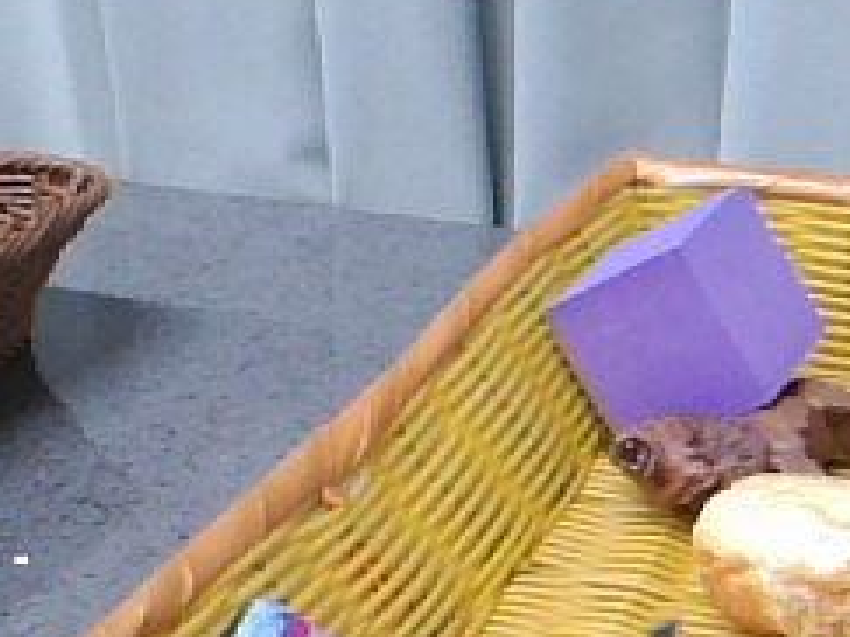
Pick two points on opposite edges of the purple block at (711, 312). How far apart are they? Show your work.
Real span ≈ 8.1 cm
Edge pixels: (582, 378), (794, 271)
Span in the image = √((794 - 582)² + (378 - 271)²) = 237 px
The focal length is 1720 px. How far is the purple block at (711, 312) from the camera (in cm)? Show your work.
Depth = focal length · real span / span in the image = 1720 · 8.1 / 237 = 58.8 cm
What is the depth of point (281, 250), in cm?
79.3
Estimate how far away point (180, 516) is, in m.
0.566
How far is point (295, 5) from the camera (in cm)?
81.3
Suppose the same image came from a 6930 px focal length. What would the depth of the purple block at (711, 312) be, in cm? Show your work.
Depth = focal length · real span / span in the image = 6930 · 8.1 / 237 = 236.8 cm
